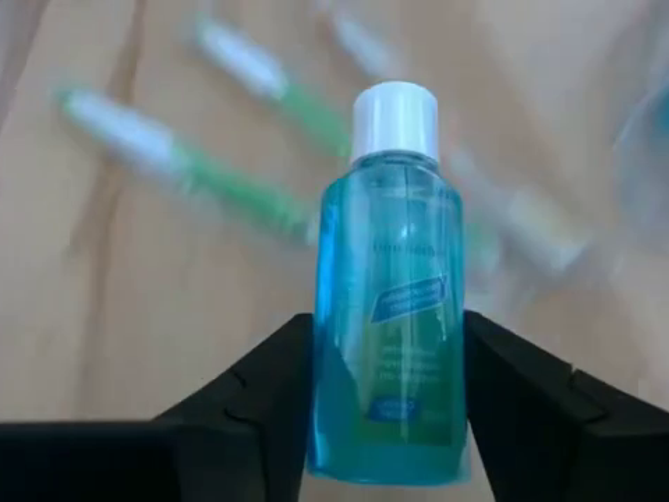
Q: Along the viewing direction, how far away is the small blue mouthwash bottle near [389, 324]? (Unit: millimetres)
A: Roughly 90 millimetres.
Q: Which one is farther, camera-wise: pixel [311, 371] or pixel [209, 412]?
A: Pixel [311, 371].
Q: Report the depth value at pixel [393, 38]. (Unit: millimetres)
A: Roughly 251 millimetres.
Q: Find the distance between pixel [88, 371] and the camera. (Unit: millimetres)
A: Roughly 136 millimetres.
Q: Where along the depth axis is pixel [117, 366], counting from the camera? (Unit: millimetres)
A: Roughly 138 millimetres.
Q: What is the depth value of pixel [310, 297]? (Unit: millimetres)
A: Roughly 158 millimetres.
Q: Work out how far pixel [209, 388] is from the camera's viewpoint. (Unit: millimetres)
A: Roughly 68 millimetres.
